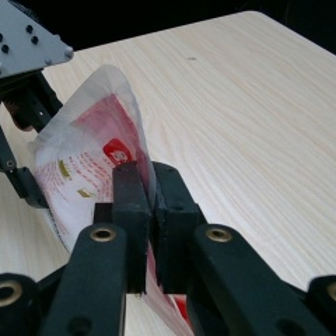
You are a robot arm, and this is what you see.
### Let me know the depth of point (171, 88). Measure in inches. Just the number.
18.2

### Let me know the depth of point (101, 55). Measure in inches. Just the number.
20.1

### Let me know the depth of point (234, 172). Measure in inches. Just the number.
14.5

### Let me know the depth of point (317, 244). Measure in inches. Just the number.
12.6

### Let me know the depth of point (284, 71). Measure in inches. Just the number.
20.1

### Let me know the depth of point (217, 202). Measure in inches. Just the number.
13.4

